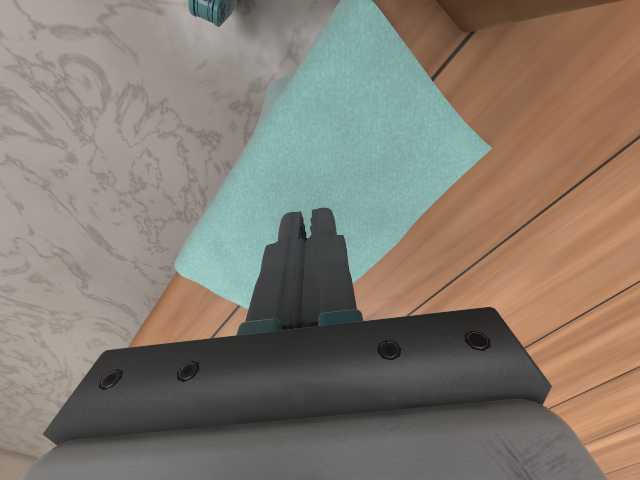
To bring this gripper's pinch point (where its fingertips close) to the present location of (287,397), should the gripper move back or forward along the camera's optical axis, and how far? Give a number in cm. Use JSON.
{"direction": "back", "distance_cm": 10.0}

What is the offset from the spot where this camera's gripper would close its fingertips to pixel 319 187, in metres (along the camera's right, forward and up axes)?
(0.005, 0.043, 0.032)

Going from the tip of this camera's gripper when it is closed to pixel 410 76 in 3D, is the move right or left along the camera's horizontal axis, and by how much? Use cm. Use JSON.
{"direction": "right", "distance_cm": 5.6}

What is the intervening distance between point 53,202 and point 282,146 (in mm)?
1306

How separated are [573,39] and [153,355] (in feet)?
0.79

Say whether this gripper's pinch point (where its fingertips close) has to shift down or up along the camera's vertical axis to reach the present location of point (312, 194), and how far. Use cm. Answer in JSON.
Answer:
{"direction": "up", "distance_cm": 2.8}

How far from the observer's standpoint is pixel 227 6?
24.74 inches

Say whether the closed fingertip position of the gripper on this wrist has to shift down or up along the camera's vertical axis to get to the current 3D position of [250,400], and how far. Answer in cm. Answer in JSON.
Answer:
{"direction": "down", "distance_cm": 3.4}

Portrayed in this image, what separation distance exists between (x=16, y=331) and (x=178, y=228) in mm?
1109

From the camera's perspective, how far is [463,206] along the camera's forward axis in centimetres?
20.6

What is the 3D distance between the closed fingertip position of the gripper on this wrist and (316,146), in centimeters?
6.3

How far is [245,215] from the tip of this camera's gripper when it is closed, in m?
0.07

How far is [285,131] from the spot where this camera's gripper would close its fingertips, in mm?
68

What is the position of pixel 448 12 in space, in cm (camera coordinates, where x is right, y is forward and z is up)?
(6.6, 14.6, 11.6)

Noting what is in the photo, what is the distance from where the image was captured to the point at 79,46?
31.90 inches

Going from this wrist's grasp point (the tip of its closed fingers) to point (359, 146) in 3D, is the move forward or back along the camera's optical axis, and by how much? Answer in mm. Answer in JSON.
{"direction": "forward", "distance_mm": 29}

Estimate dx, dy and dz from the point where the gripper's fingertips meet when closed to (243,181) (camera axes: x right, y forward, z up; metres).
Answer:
(-0.046, 0.038, 0.035)

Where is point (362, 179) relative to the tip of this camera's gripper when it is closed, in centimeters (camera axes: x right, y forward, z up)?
(3.4, 4.1, 3.7)

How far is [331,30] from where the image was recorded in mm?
154

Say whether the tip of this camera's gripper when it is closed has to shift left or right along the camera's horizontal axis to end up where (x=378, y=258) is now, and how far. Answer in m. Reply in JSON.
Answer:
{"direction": "right", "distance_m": 0.052}
